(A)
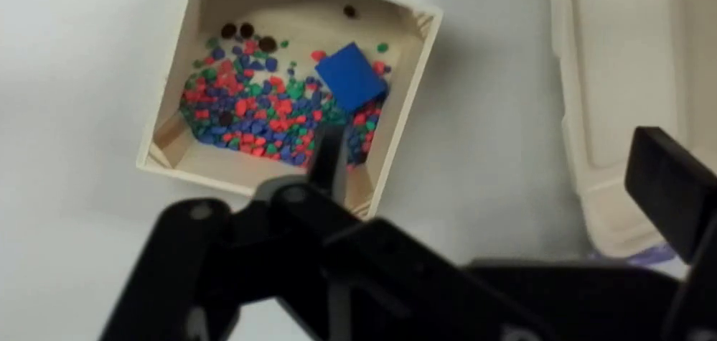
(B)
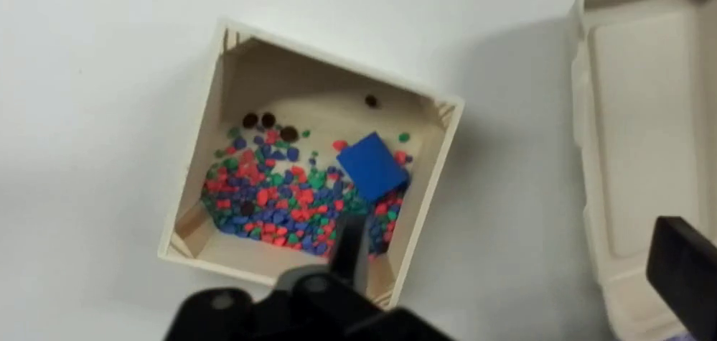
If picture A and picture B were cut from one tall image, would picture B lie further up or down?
Up
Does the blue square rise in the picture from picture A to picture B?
No
